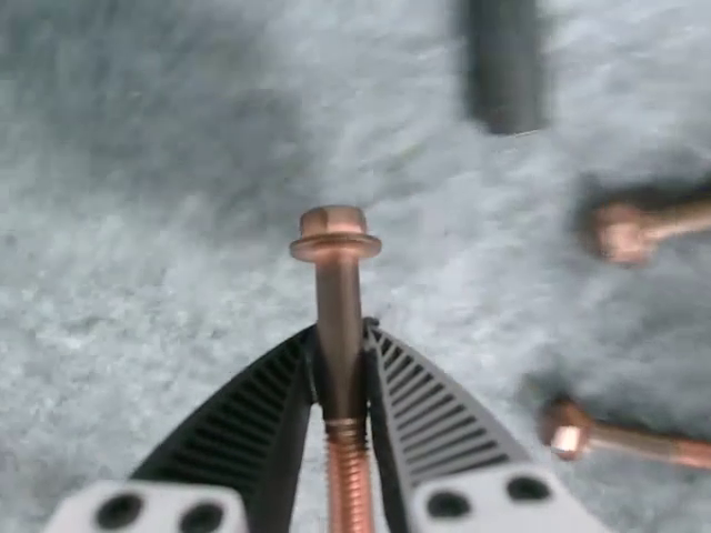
Give the depth of the spot at 666,479 relative to the camera. Measure in mm. Roughly is fine.
175

Is the spot at 246,84 more in the foreground than the spot at 254,452? (Y/N)
N.

distance the spot at 574,436 and the spot at 254,452
Measure in mm. Roughly is fine.
110

What's the z-distance of the spot at 19,375 from the camera, in mm? Roughly is fine.
167

Checking: how far is the spot at 141,269 from my camera right now, in mm? Roughly is fine.
155

Ranking the spot at 523,101 and the spot at 574,436 by distance from the camera, which comes out farther?
spot at 574,436

